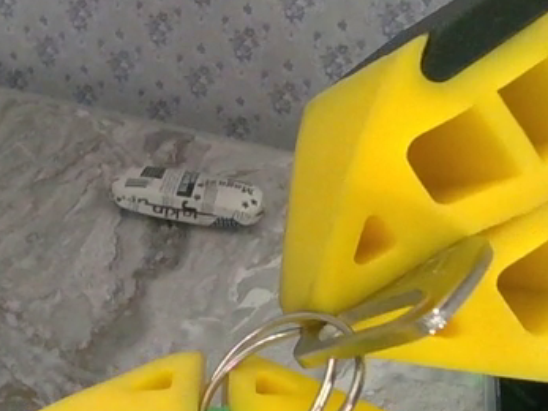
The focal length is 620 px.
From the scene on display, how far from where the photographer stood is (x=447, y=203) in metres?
0.081

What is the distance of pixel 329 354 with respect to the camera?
8.1cm

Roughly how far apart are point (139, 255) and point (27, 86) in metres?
0.437

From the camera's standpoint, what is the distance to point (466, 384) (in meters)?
0.543

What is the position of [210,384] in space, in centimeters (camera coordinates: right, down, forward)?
(-0.8, 2.3, 8.1)

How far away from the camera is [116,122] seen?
777 mm

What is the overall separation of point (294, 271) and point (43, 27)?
2.760 ft

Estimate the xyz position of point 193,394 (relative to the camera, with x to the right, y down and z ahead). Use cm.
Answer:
(-1.0, 2.3, 7.8)

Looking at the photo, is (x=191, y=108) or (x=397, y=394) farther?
(x=191, y=108)

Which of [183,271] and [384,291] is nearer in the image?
[384,291]

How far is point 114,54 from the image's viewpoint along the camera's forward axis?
825 mm

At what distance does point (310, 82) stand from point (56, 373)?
0.465m

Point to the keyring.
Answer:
(286, 386)

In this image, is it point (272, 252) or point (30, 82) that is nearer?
point (272, 252)

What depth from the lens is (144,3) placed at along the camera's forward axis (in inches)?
30.20

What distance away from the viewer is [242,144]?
0.768m

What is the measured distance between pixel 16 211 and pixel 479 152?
0.631m

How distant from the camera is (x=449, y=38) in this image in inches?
3.00
